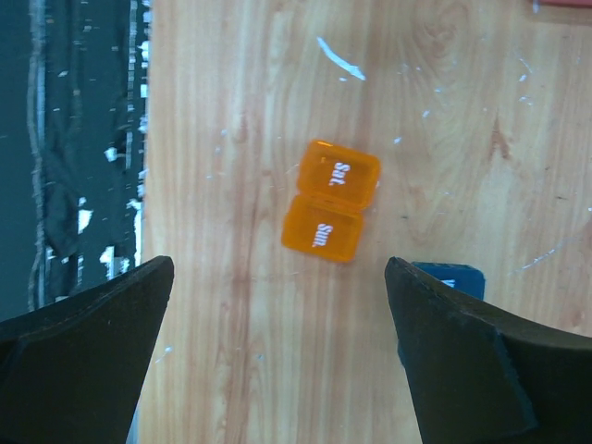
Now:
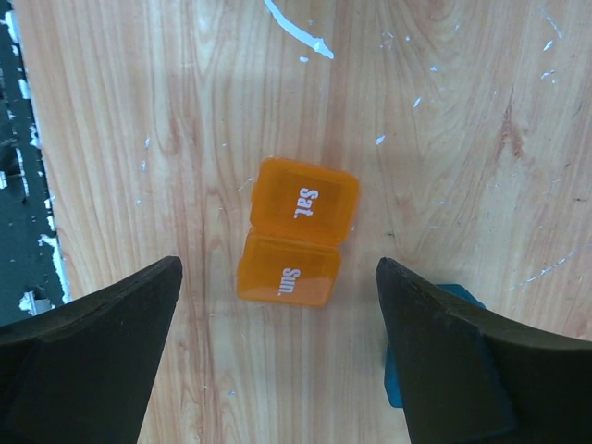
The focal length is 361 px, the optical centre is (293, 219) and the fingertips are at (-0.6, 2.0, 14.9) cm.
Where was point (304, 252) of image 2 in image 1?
[336, 212]
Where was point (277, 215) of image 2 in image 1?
[316, 182]
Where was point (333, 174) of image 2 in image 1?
[361, 155]
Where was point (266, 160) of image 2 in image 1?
[312, 141]
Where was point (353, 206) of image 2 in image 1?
[375, 187]
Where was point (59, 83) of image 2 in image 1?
[168, 88]
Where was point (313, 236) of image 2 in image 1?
[343, 201]
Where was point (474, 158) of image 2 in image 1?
[471, 159]
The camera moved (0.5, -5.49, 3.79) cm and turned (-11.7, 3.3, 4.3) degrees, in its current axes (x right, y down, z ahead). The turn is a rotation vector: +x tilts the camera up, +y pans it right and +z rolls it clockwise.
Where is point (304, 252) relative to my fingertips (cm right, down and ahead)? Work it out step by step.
Match in image 1: (336, 212)
Lens distortion: small
Corrected for the turn = (336, 212) rotated by (11.7, -3.3, -4.3) degrees = (312, 135)
Shift in y = 135 − 252 = -117 px
Pixels from centre = 135 − 219 = -84 px
Depth = (focal length × move down − pixels from centre × move ahead) ÷ shift = (361 × (-5.49) − (-84) × 3.79) ÷ (-117) = (-1981.89 − (-318.36)) ÷ (-117) = -1663.53 ÷ (-117) = 14.2 cm
Right of the camera = (x − centre x) × depth ÷ focal length = (304 − 293) × 14.2 ÷ 361 = 0.4 cm
Down from the camera = (y − centre y) × depth ÷ focal length = (252 − 219) × 14.2 ÷ 361 = 1.3 cm
From the fingertips = (right, down, depth) − fingertips = (0.4, 1.3, 14.2) − (-0.6, 2.0, 14.9) = (1.0, -0.7, -0.7) cm
Between the fingers? yes
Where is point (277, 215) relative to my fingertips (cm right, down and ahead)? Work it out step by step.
Match in image 1: (316, 182)
Lens distortion: small
Corrected for the turn = (316, 182) rotated by (11.7, -3.3, -4.3) degrees = (290, 104)
Shift in y = 104 − 215 = -111 px
Pixels from centre = 104 − 219 = -115 px
Depth = (focal length × move down − pixels from centre × move ahead) ÷ shift = (361 × (-5.49) − (-115) × 3.79) ÷ (-111) = (-1981.89 − (-435.85)) ÷ (-111) = -1546.04 ÷ (-111) = 13.9 cm
Right of the camera = (x − centre x) × depth ÷ focal length = (277 − 293) × 13.9 ÷ 361 = -0.6 cm
Down from the camera = (y − centre y) × depth ÷ focal length = (215 − 219) × 13.9 ÷ 361 = -0.2 cm
From the fingertips = (right, down, depth) − fingertips = (-0.6, -0.2, 13.9) − (-0.6, 2.0, 14.9) = (0.0, -2.2, -1.0) cm
Between the fingers? no
